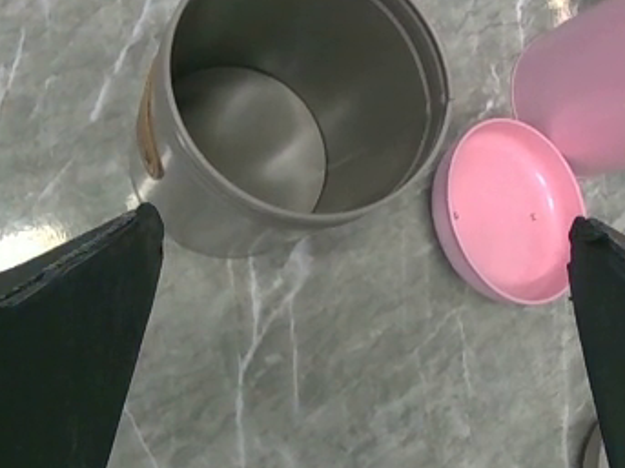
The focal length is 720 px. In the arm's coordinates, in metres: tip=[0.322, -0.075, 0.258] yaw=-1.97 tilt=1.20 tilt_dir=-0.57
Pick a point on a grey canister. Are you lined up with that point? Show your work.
Grey canister: at (294, 108)
Where the gripper would land if lowered vertically: (191, 299)
Error right in the image ≈ 0.046 m
Error up in the image ≈ 0.109 m
Image right, in the arm's axes = (cos(yaw), sin(yaw)) = (cos(-1.97), sin(-1.97)) = (-0.389, -0.921)
Image up, in the arm's axes = (-sin(yaw), cos(yaw)) = (0.921, -0.389)
Move = error right × image right + error up × image up = 0.046 × (-0.389, -0.921) + 0.109 × (0.921, -0.389) = (0.082, -0.085) m
Target = tip + move = (0.322, -0.075) + (0.082, -0.085) = (0.404, -0.160) m
Length of the move = √(0.082² + (-0.085)²) = 0.118 m
Lined up (within 0.02 m)? 0.118 ≥ 0.02, so no
